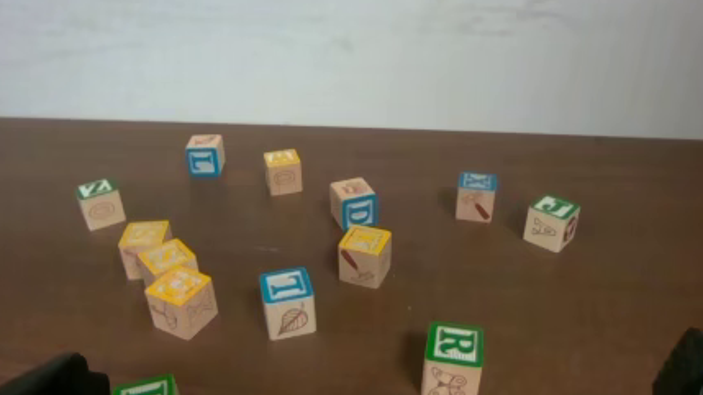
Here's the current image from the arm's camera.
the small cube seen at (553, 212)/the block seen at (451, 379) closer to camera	the block
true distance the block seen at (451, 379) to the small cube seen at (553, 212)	7 inches
